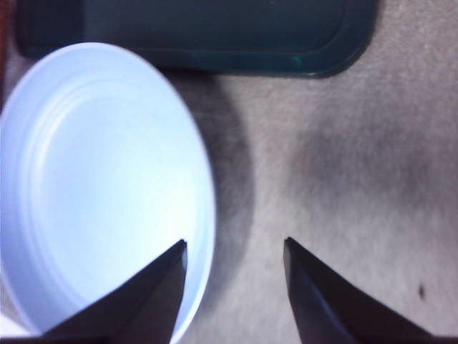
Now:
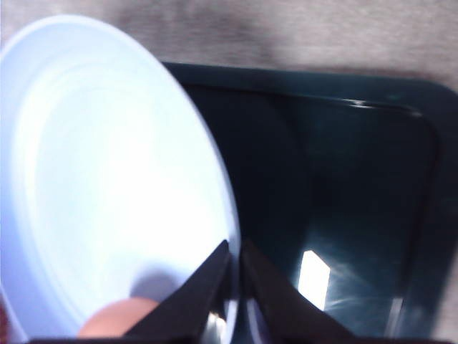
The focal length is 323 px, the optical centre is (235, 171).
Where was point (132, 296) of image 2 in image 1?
out of view
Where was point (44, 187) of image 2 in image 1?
out of view
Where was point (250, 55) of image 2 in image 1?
out of view
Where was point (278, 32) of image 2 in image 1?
out of view
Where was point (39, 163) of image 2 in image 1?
out of view
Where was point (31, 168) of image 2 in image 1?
out of view
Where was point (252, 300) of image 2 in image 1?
on the gripper
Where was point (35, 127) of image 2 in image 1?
out of view
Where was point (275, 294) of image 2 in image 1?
on the gripper
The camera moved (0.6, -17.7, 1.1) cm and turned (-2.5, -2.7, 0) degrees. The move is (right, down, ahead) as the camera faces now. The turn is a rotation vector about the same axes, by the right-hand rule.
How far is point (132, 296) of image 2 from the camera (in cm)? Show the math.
In image 1: out of view, so can't triangulate
Depth by eye ≈ 16.3 cm
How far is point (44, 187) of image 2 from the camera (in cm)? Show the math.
In image 1: out of view, so can't triangulate
Depth by eye ≈ 19.6 cm
